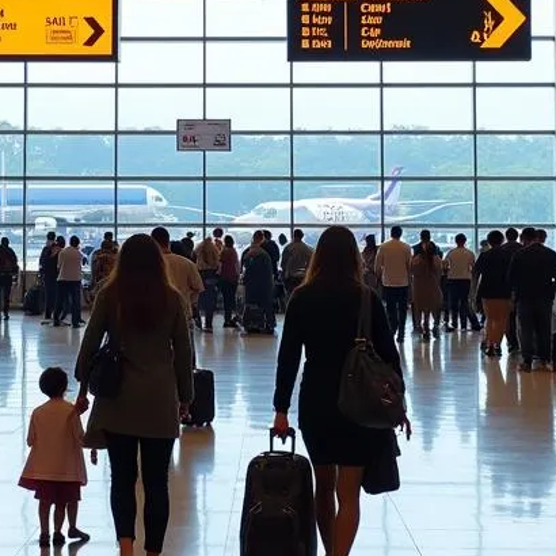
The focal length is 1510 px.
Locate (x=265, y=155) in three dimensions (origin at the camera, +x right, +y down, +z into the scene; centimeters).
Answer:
(-25, -240, 2948)

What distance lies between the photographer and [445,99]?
1158 inches

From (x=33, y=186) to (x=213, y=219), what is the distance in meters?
3.59

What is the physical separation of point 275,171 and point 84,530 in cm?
2137

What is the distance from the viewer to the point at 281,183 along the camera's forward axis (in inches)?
1162

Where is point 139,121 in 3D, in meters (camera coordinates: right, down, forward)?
(-2.72, -3.06, 29.33)

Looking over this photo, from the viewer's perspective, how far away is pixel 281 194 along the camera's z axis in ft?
96.9

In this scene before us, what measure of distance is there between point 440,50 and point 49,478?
29.3 feet

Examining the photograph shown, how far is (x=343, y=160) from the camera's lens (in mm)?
29475

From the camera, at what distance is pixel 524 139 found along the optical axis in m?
29.4

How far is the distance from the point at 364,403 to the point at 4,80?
938 inches

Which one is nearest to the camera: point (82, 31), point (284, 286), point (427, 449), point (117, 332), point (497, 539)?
point (117, 332)

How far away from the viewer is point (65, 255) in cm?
2418

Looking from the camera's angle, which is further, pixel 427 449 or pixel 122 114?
pixel 122 114

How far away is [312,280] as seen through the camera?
6845mm

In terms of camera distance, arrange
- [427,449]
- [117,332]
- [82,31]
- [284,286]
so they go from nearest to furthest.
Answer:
[117,332] < [427,449] < [82,31] < [284,286]

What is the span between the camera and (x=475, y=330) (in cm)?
2498

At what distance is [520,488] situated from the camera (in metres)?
9.80

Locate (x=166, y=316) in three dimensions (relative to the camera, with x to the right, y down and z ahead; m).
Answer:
(-0.51, 0.17, 6.92)

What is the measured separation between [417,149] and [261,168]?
3.05m

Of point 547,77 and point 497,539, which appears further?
point 547,77

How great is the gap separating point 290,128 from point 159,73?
2.79 meters

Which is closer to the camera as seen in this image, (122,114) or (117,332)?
(117,332)
